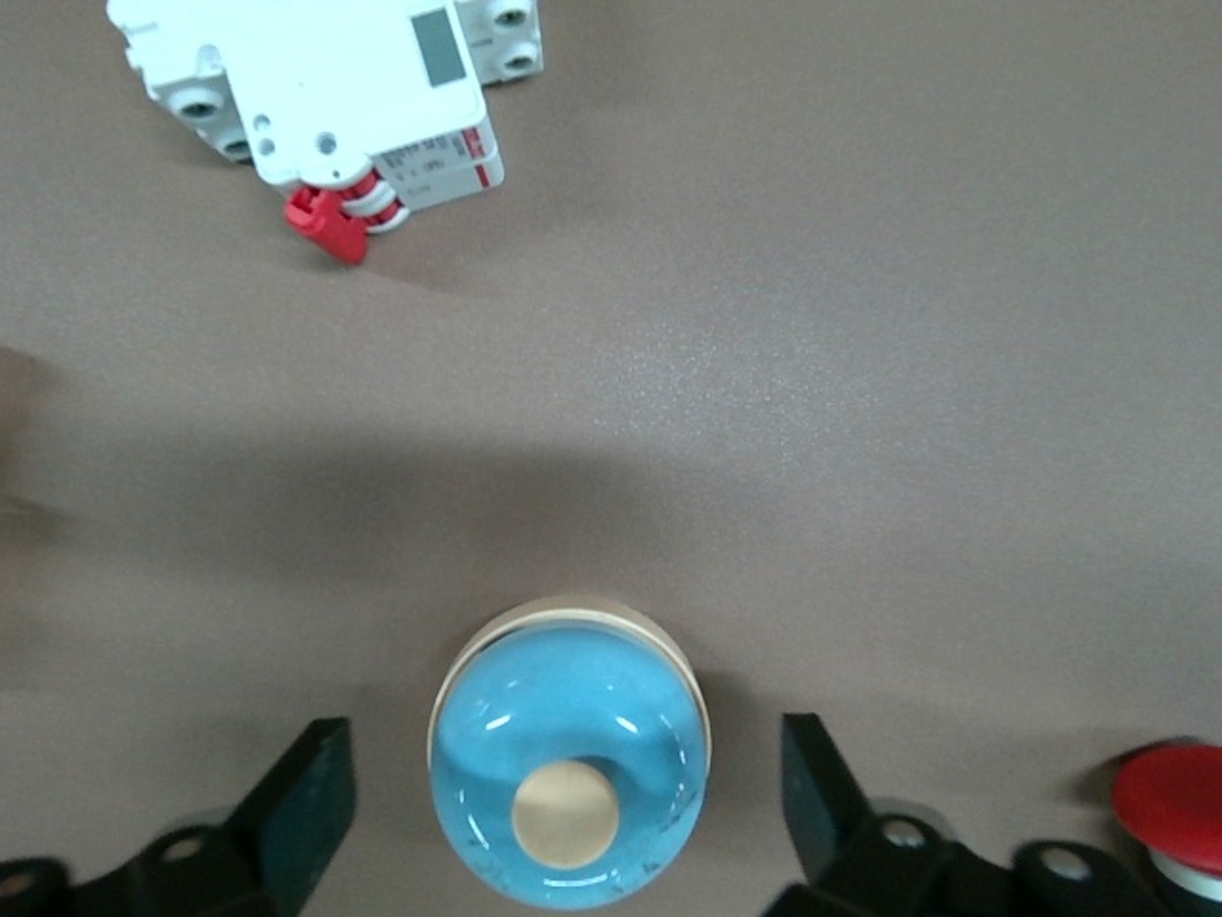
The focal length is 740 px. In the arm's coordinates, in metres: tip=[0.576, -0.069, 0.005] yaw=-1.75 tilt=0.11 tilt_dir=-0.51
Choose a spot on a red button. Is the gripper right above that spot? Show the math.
Red button: at (1169, 791)
Spot straight below the gripper: (566, 730)
Error right in the image ≈ 0.135 m
Error up in the image ≈ -0.017 m
Image right, in the arm's axes = (cos(yaw), sin(yaw)) = (cos(-1.75), sin(-1.75)) = (-0.178, -0.984)
Image up, in the arm's axes = (-sin(yaw), cos(yaw)) = (0.984, -0.178)
Move = error right * image right + error up * image up = 0.135 * (-0.178, -0.984) + (-0.017) * (0.984, -0.178) = (-0.041, -0.130) m
Target = tip + move = (0.576, -0.069) + (-0.041, -0.130) = (0.535, -0.199) m
Distance to move = sqrt((-0.041)^2 + (-0.130)^2) = 0.136 m
Lined up (within 0.02 m)? 0.136 >= 0.02, so no
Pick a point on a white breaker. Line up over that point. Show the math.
White breaker: at (354, 106)
Spot straight below the gripper: (566, 730)
Error right in the image ≈ -0.037 m
Error up in the image ≈ 0.126 m
Image right, in the arm's axes = (cos(yaw), sin(yaw)) = (cos(-1.75), sin(-1.75)) = (-0.178, -0.984)
Image up, in the arm's axes = (-sin(yaw), cos(yaw)) = (0.984, -0.178)
Move = error right * image right + error up * image up = -0.037 * (-0.178, -0.984) + 0.126 * (0.984, -0.178) = (0.131, 0.014) m
Target = tip + move = (0.576, -0.069) + (0.131, 0.014) = (0.707, -0.055) m
Distance to move = sqrt(0.131^2 + 0.014^2) = 0.132 m
Already lined up (within 0.02 m)? 0.132 >= 0.02, so no
